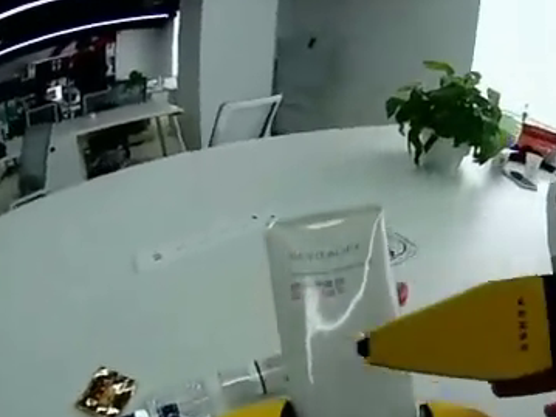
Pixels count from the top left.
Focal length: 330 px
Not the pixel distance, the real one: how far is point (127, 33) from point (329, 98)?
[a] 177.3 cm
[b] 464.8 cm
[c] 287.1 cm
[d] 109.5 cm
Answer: [b] 464.8 cm
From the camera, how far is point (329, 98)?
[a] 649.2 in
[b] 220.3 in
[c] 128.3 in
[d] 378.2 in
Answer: [c] 128.3 in
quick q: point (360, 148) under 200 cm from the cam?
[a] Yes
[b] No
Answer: [a] Yes
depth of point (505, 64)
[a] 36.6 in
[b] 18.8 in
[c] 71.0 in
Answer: [c] 71.0 in
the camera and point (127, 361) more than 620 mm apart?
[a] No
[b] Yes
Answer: [a] No
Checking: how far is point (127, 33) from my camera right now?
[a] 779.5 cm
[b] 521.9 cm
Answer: [b] 521.9 cm
